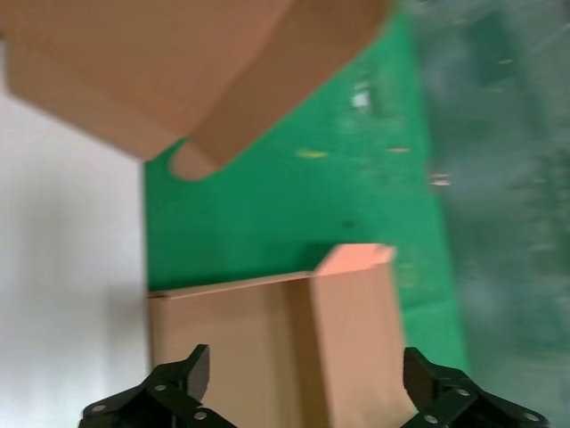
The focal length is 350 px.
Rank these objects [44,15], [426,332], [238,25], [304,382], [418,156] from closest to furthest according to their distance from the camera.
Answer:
[238,25] → [44,15] → [304,382] → [426,332] → [418,156]

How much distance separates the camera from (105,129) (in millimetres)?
333

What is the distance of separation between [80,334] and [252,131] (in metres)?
0.23

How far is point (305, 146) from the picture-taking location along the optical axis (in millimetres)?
509

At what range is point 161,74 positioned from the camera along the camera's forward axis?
30.5 centimetres

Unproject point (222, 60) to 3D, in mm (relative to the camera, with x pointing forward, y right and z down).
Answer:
(268, -50, -120)

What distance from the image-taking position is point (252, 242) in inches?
16.44

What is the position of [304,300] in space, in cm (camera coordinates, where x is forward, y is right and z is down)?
(41.7, 2.1, 10.0)

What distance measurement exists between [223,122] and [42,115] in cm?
15.9

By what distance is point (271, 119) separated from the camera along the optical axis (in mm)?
297

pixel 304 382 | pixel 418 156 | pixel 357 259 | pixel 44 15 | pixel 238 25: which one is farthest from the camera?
pixel 418 156

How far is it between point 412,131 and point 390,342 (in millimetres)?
420

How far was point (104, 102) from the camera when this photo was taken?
336 mm

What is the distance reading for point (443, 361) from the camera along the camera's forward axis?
618 millimetres

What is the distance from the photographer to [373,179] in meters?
0.60

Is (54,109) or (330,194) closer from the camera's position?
(54,109)

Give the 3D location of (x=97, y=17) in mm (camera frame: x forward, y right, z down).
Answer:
(275, -151, -158)

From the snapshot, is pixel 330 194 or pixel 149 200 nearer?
pixel 149 200

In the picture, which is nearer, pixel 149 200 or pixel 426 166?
pixel 149 200

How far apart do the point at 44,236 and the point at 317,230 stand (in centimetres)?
31.8

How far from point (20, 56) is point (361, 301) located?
47.6 cm

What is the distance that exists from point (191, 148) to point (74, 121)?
113 mm

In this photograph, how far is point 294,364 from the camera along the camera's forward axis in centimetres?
41.6
